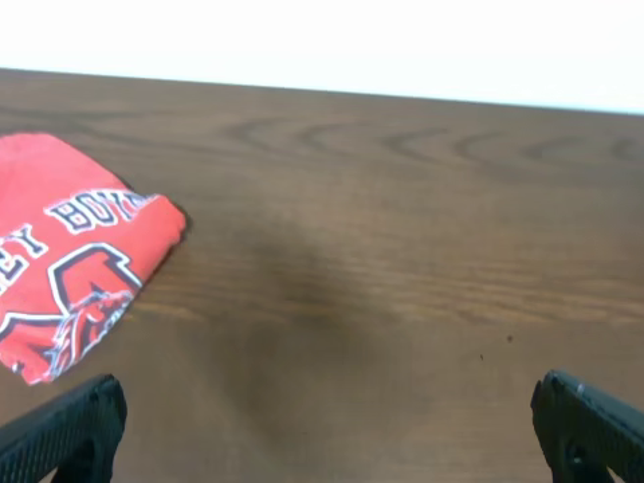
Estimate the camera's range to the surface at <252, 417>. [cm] 35.7 centimeters
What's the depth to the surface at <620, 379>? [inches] 16.0 inches
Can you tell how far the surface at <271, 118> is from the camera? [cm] 57.2 centimeters
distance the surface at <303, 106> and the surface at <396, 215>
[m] 0.211 meters
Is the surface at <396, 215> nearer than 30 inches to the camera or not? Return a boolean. True
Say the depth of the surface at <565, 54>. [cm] 57.9 centimeters
